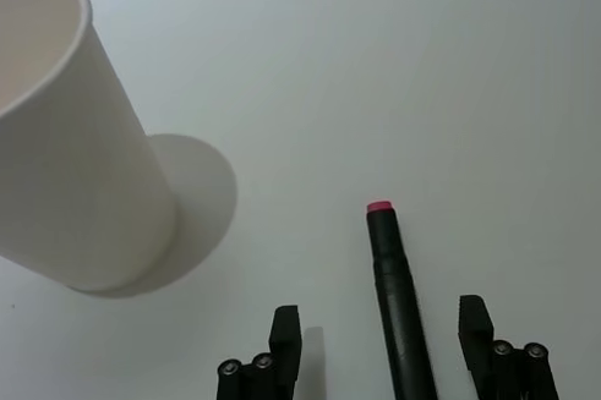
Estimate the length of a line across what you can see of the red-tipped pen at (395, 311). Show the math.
Real size ≈ 1.6 cm
Endpoints: (380, 315), (418, 307)
Apparent size = √((418 − 380)² + (315 − 307)²) = 39 px
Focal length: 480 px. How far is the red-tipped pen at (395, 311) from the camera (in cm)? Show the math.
Distance from the camera = focal length × real size / apparent size = 480 × 1.6 / 39 = 19.7 cm
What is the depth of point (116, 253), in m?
0.199
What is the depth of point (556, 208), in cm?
24.1
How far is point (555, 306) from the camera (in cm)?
21.6
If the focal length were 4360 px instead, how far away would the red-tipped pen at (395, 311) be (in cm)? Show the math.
Distance from the camera = focal length × real size / apparent size = 4360 × 1.6 / 39 = 178.9 cm
